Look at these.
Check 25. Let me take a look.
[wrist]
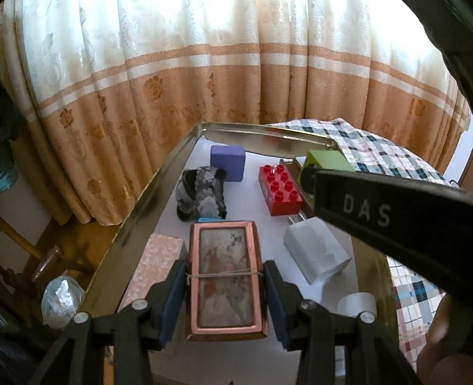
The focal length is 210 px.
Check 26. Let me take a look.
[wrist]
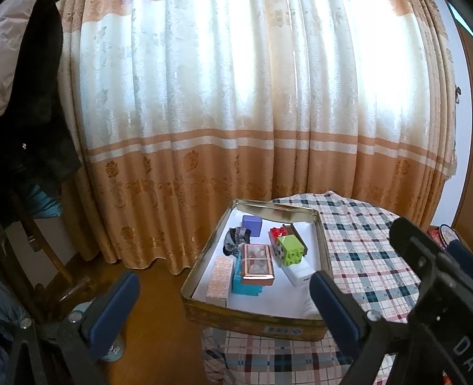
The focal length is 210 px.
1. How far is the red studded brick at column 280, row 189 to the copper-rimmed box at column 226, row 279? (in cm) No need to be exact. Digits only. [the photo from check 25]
13
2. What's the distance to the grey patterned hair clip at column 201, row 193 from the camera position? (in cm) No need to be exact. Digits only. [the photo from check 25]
19
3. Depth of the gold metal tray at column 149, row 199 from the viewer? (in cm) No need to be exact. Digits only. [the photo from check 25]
17
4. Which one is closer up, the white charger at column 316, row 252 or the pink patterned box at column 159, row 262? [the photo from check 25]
pink patterned box
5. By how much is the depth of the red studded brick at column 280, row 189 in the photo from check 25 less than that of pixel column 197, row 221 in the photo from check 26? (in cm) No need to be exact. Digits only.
69
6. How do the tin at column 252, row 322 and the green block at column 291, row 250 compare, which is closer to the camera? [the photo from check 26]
tin
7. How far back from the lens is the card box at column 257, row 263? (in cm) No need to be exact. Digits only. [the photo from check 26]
27
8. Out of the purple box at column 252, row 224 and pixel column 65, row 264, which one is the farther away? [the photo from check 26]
pixel column 65, row 264
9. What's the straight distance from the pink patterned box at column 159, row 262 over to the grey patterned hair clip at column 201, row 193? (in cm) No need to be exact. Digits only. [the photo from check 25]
9
